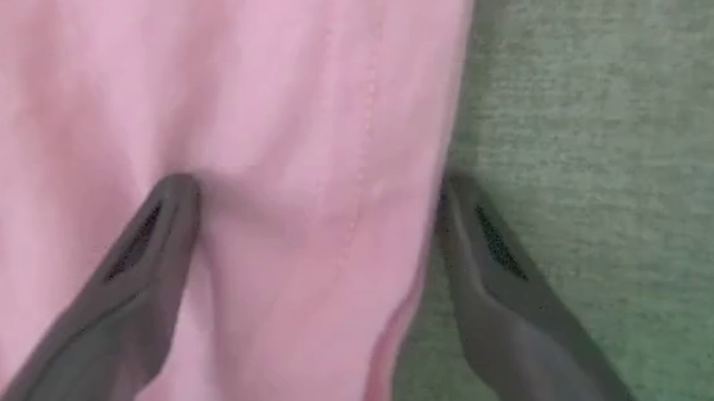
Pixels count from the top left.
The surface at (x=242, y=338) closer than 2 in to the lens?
no
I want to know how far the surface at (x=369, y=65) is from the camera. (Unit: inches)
3.5
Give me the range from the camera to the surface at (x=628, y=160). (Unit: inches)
3.5
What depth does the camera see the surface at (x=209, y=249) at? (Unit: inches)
4.0
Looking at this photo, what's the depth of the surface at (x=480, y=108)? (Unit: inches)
3.6
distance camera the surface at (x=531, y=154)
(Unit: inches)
3.6
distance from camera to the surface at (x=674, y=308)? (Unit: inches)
3.6
